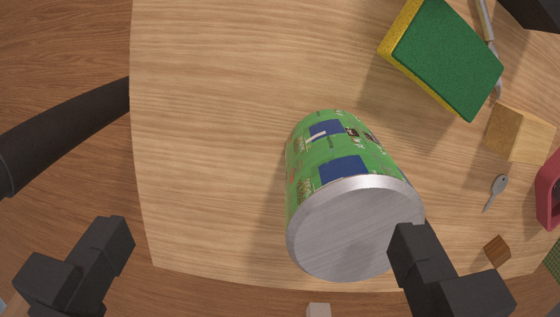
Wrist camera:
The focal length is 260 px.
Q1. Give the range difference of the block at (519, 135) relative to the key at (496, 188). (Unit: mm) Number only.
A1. -71

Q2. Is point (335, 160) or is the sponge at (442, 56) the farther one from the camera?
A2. sponge at (442, 56)

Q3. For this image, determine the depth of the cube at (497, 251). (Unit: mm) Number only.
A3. 258

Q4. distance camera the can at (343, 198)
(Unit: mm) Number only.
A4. 110

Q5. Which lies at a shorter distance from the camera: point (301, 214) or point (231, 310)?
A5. point (301, 214)

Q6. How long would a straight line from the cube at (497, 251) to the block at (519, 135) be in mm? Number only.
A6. 196

